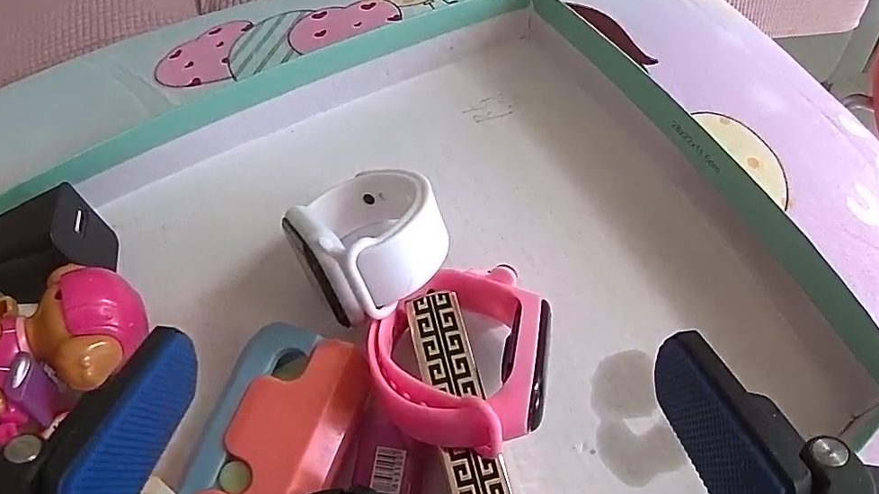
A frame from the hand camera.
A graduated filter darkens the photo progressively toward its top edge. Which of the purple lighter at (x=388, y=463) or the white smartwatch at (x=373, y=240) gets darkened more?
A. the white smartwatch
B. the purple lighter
A

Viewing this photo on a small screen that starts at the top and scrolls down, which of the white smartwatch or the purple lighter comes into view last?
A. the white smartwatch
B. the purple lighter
B

